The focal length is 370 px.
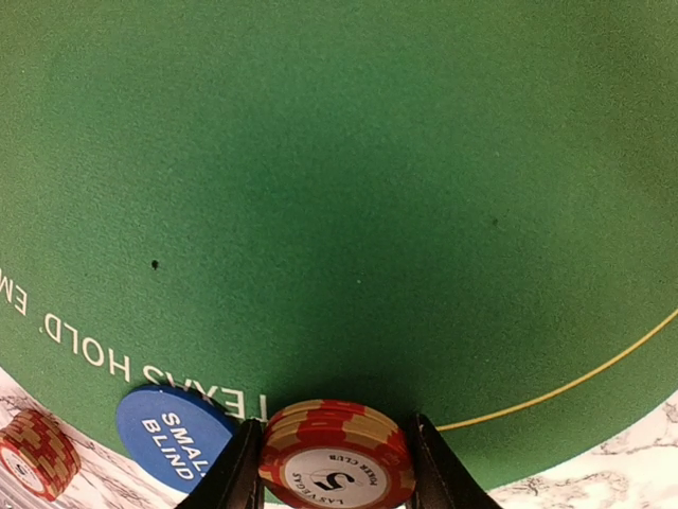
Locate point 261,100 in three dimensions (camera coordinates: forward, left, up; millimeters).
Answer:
(74, 15, 33)

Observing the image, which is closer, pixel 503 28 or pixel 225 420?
pixel 503 28

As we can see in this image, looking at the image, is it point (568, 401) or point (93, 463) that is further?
point (93, 463)

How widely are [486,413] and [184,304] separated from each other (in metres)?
0.09

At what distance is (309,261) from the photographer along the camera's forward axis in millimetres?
83

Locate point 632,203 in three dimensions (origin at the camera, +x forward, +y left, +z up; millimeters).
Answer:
(71, -77, 12)

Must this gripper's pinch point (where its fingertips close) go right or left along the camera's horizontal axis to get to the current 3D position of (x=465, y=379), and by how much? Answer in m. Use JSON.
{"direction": "right", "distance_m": 0.034}

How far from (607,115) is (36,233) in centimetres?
16.3

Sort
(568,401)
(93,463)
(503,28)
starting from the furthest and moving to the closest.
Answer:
(93,463)
(568,401)
(503,28)

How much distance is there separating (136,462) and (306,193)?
0.11 m

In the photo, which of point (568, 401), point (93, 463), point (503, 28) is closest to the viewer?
point (503, 28)

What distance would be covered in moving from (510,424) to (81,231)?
0.445 ft

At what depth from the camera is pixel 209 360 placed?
3.66 inches

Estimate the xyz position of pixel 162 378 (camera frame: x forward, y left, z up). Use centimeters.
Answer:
(9.7, 5.0, -3.8)

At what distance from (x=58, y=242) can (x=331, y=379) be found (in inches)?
3.51

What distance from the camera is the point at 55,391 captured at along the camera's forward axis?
10.7 cm

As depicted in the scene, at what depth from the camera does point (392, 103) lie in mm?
72

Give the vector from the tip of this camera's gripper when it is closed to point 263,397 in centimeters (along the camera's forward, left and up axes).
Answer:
(0.1, 2.0, 1.2)

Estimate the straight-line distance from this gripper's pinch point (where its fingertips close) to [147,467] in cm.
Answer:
7.2

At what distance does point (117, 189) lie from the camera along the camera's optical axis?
8.3 cm

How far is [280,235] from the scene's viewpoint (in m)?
0.08

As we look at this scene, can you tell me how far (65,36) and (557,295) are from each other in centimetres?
15.1

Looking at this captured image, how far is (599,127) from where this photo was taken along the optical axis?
0.221 ft

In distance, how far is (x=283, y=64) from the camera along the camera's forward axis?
0.07 meters

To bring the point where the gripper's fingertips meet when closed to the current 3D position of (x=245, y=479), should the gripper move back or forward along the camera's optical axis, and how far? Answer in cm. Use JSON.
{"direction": "back", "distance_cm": 1.9}

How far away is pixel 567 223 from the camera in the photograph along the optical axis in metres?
0.07
